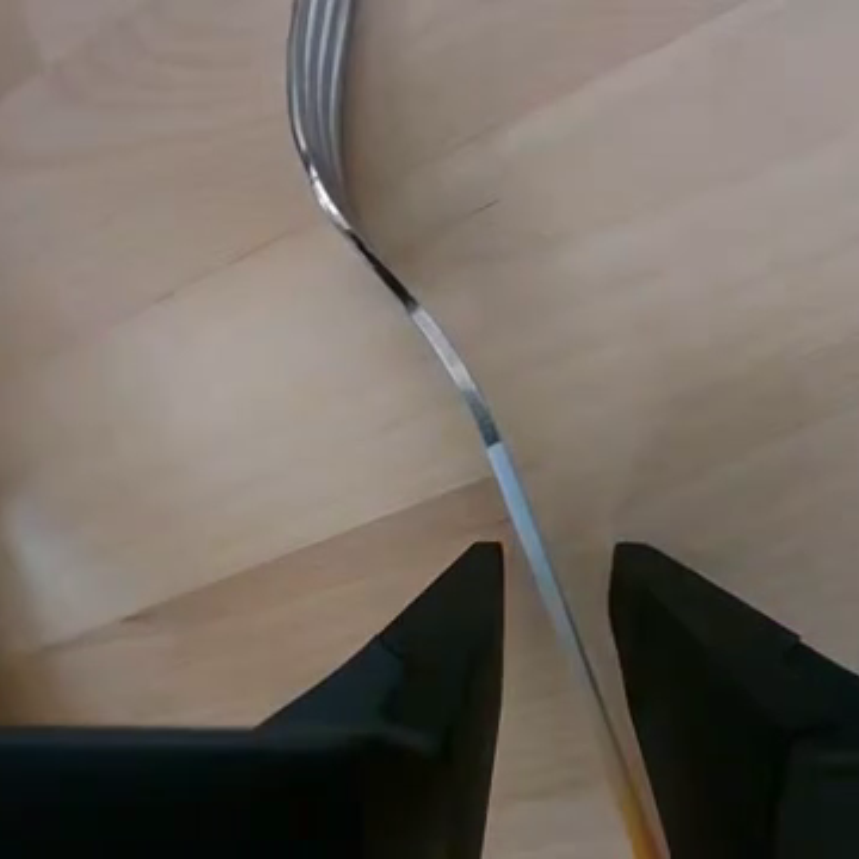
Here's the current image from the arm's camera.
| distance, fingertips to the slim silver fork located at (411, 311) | 44 millimeters |
